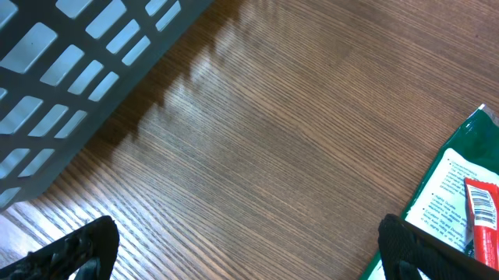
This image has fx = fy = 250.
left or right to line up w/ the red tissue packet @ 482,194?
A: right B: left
A
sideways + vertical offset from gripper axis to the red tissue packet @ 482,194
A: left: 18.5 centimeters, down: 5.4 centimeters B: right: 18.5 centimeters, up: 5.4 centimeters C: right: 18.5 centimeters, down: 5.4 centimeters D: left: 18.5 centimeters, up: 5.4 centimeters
C
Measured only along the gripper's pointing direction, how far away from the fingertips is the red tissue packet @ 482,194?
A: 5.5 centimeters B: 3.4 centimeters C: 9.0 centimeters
C
